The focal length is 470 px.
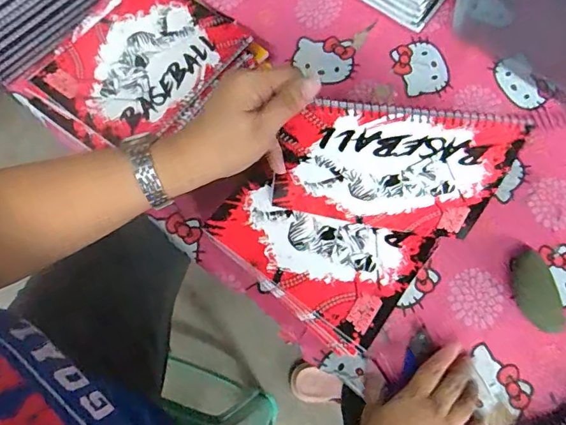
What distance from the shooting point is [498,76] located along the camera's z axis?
62.0 centimetres

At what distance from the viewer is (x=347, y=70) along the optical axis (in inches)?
24.39

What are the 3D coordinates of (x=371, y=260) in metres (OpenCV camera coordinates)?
(0.089, 0.048, 0.468)

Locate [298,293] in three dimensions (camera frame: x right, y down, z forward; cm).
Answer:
(1.5, 7.8, 45.5)

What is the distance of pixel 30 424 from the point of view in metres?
0.230

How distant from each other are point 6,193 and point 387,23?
513mm

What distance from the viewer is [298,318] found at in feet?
1.649

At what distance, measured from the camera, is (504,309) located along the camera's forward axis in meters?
0.522

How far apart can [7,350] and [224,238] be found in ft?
0.780

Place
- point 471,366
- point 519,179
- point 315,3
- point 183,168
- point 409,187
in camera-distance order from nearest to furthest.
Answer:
1. point 183,168
2. point 409,187
3. point 471,366
4. point 519,179
5. point 315,3

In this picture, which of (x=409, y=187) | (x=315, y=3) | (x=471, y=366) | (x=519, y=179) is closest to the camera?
(x=409, y=187)

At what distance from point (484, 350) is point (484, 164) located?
224 mm

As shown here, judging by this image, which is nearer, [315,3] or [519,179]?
[519,179]

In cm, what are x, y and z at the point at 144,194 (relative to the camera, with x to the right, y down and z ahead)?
(-10.5, -1.3, 35.5)

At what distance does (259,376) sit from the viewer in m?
1.157

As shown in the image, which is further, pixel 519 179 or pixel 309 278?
pixel 519 179

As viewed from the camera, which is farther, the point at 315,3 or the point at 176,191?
the point at 315,3

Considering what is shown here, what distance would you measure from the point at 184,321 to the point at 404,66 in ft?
2.724

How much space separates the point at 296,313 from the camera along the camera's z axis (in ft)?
1.636

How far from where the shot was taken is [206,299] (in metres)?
1.178

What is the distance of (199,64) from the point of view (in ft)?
1.711

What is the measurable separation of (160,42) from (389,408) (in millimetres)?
455

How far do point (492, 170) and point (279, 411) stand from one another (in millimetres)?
916
